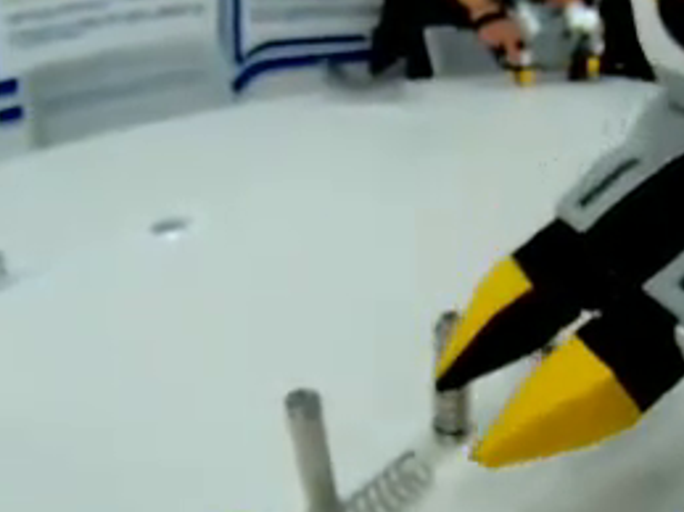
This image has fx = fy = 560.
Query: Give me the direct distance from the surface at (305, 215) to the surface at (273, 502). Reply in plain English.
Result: I'd say 31.2 centimeters.
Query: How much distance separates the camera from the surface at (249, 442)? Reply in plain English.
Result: Its depth is about 23.5 centimeters.
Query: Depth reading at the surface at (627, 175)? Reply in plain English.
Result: Roughly 16.5 centimeters.
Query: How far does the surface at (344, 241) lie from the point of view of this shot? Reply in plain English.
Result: About 43.1 centimeters.
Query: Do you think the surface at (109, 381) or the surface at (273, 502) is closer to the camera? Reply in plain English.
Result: It's the surface at (273, 502).
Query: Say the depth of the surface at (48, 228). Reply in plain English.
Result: It's about 50.7 centimeters away.
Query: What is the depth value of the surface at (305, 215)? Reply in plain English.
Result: I'd estimate 48.7 centimeters.
